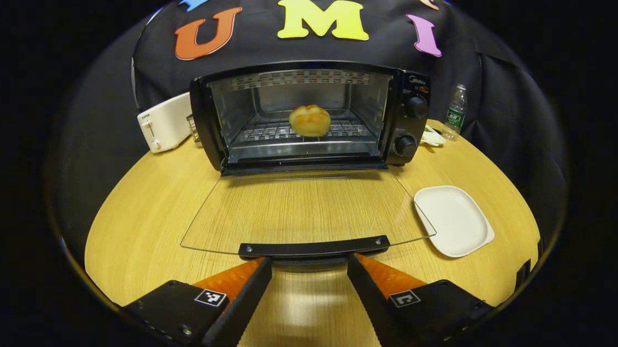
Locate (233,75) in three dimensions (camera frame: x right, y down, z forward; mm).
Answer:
(-92, -136, 166)

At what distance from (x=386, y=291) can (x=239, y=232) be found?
171mm

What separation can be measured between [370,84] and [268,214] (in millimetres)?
277

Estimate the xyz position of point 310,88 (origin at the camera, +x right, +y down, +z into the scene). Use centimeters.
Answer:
(0.2, -23.0, 36.8)

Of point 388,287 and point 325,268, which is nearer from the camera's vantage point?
point 388,287

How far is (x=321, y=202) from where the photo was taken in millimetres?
223

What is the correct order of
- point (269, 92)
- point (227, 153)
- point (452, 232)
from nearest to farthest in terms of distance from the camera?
point (452, 232) < point (227, 153) < point (269, 92)

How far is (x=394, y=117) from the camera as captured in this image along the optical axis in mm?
204

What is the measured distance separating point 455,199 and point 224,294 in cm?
32.3

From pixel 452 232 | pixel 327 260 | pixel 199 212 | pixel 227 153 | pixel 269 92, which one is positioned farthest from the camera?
pixel 269 92

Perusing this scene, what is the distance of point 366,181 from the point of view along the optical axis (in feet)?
0.829

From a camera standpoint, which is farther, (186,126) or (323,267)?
(186,126)

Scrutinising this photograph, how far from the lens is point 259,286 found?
99 millimetres

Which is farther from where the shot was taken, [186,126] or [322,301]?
[186,126]

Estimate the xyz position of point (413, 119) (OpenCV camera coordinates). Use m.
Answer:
(0.143, -0.088, 0.201)

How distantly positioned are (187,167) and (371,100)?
38.1cm

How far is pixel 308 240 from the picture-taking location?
0.175 metres

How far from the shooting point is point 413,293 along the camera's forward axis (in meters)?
0.057

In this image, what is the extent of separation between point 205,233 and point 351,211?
0.189 m

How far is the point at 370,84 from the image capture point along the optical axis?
245 millimetres

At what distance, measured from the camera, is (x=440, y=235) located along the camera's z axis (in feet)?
0.527

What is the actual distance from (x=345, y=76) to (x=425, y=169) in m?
0.238

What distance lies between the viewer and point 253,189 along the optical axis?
0.246m
